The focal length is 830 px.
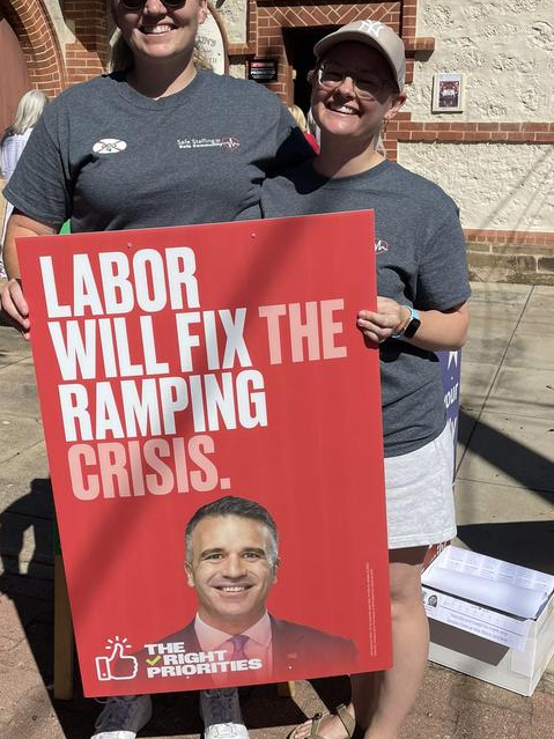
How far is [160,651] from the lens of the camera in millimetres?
2164

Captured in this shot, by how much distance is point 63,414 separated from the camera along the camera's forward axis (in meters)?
1.99

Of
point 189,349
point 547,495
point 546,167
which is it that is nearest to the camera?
point 189,349

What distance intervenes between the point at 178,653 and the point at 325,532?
50 centimetres

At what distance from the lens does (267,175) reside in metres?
2.18

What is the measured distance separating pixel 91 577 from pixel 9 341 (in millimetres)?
5031

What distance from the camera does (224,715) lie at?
2.48 metres

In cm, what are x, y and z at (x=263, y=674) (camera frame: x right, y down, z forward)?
(-4, 78, 217)

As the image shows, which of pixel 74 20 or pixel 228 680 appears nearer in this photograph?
pixel 228 680

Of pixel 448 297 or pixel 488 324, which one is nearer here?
pixel 448 297

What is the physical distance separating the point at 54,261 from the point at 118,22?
2.19 ft

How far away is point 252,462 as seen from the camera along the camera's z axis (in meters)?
2.04

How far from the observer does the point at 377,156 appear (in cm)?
204

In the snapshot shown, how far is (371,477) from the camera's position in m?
2.04

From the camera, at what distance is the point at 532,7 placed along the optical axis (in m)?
8.60

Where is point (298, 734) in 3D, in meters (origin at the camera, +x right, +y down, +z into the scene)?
(0.06, 1.07, 2.50)

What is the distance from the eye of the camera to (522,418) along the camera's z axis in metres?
5.17

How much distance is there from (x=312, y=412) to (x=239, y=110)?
80cm

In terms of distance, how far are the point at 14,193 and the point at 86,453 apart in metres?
0.72

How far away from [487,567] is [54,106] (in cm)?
213

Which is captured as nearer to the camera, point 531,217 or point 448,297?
point 448,297

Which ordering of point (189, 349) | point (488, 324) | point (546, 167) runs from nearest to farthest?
point (189, 349) < point (488, 324) < point (546, 167)

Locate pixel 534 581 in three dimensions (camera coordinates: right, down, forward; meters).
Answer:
(0.88, 0.72, 2.90)
